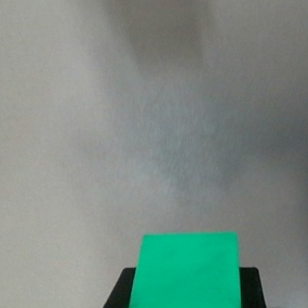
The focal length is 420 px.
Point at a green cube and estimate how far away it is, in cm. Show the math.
Position in the image: (187, 304)
Edges: (128, 307), (239, 303)
Apparent size = √((239 - 128)² + (307 - 303)²) = 111 px
True size ≈ 3.4 cm
Depth = focal length · true size / apparent size = 420 · 3.4 / 111 = 12.9 cm
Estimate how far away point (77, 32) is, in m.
0.215
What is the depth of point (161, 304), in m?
0.129
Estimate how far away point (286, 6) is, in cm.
22.4
